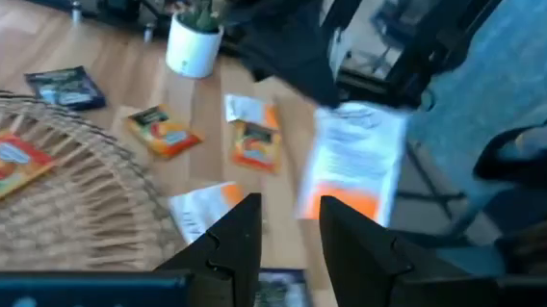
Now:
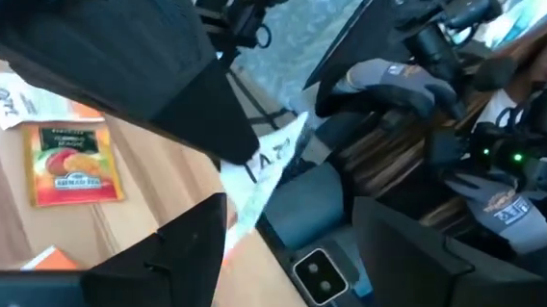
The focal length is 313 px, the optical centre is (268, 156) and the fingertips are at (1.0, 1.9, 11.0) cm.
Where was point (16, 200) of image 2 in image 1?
[224, 154]
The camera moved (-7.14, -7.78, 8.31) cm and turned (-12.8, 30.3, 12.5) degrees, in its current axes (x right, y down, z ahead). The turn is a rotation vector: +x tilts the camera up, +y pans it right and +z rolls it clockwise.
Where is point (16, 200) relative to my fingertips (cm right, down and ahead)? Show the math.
Match in image 1: (224, 154)
Lens distortion: small
Without the rotation = (224, 154) rotated by (12.8, -30.3, -12.5) degrees = (9, 106)
Disparity in y = 106 - 200 = -94 px
Pixels from centre = 106 - 156 = -50 px
Depth = (focal length * move down - pixels from centre * move ahead) / disparity = (313 * (-7.78) - (-50) * 8.31) / (-94) = (-2435.14 - (-415.5)) / (-94) = -2019.64 / (-94) = 21.5 cm
Right of the camera ~ -17.6 cm
Down from the camera ~ 3.1 cm
From the fingertips = (right, down, depth) - fingertips = (-17.6, 3.1, 21.5) - (1.0, 1.9, 11.0) = (-18.6, 1.2, 10.5) cm
Is that point where the fingertips would close? no
